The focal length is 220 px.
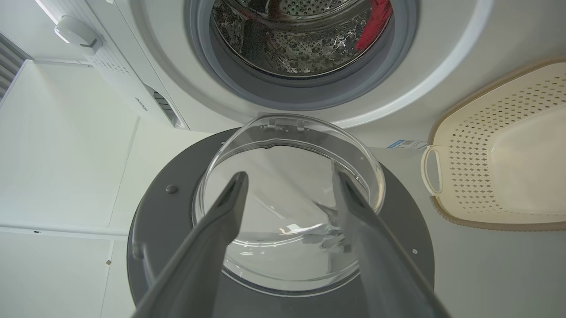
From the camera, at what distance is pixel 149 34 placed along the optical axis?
265 mm

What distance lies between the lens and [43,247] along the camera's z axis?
1.919 feet

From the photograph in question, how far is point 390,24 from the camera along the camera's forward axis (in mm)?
300

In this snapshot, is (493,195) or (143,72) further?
(493,195)

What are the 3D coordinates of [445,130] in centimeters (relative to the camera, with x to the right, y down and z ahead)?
(33.3, -9.4, 43.1)

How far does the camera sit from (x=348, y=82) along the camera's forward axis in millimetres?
418

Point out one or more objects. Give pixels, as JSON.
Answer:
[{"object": "drum", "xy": [300, 35]}]

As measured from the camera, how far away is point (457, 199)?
0.41 metres

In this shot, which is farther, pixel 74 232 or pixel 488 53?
pixel 74 232

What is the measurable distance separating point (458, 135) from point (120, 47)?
604 mm

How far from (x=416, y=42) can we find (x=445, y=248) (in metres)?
0.51

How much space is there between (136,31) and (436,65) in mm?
428

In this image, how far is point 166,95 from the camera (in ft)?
1.17

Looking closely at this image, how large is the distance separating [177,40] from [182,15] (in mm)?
36

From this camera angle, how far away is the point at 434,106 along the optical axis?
0.41 metres

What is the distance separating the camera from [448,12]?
25.8cm

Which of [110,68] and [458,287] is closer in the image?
[110,68]

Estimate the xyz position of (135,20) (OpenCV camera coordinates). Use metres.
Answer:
(-0.169, -0.179, 0.241)
